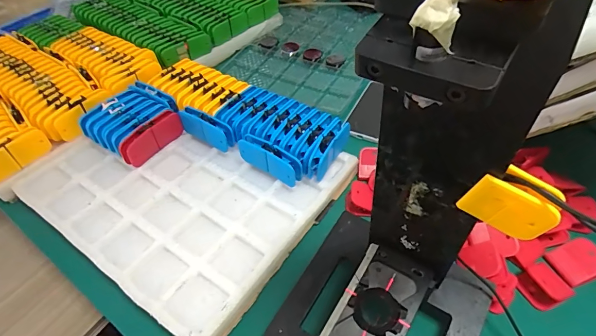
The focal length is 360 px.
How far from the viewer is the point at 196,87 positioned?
0.655 meters

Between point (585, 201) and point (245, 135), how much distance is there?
495 millimetres

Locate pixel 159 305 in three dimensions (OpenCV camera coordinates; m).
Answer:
(-0.162, 0.161, 0.421)

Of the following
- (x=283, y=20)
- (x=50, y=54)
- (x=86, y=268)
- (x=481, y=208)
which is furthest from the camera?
(x=283, y=20)

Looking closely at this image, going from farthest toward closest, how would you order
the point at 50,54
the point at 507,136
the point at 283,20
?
the point at 283,20
the point at 50,54
the point at 507,136

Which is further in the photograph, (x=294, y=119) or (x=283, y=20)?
(x=283, y=20)

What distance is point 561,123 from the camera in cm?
47.5

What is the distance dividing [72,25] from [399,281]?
34.86 inches

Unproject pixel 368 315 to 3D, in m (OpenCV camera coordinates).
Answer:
(0.072, 0.150, 0.366)

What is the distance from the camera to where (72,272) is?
0.495m

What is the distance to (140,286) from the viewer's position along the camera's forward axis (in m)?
0.436

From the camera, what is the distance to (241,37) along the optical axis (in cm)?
86.0

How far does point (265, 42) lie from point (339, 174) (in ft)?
1.458

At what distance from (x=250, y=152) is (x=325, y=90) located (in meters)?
0.273

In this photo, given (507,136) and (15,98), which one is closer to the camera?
(507,136)

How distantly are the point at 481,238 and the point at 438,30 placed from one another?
16.10 inches

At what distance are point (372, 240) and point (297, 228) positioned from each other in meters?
0.119

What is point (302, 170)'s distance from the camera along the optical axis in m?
0.542

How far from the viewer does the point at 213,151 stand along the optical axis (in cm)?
60.8

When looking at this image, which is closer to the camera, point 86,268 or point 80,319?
point 86,268

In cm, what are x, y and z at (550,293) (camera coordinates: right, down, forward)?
(30.2, 15.0, 42.9)

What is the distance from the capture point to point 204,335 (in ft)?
1.299

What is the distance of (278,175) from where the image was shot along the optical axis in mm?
545
